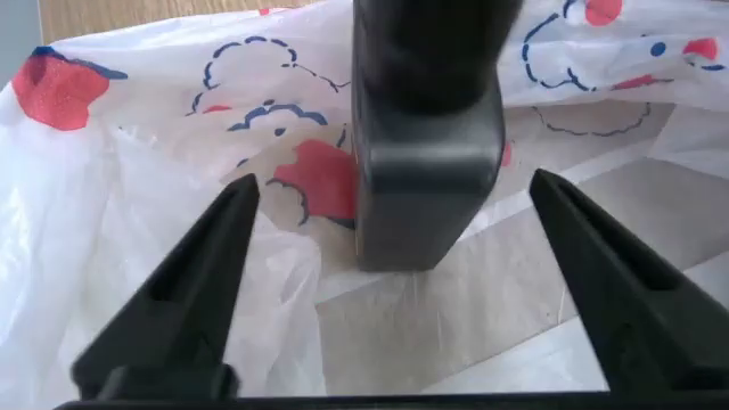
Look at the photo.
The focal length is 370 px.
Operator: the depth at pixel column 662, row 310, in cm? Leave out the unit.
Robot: 7.1
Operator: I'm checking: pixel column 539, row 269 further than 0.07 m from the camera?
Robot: yes
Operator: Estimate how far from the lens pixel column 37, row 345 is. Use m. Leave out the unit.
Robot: 0.075
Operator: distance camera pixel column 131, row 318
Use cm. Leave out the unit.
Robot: 7.1
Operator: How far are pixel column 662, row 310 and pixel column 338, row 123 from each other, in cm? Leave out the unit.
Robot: 12.1
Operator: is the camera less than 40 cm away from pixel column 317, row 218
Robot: yes
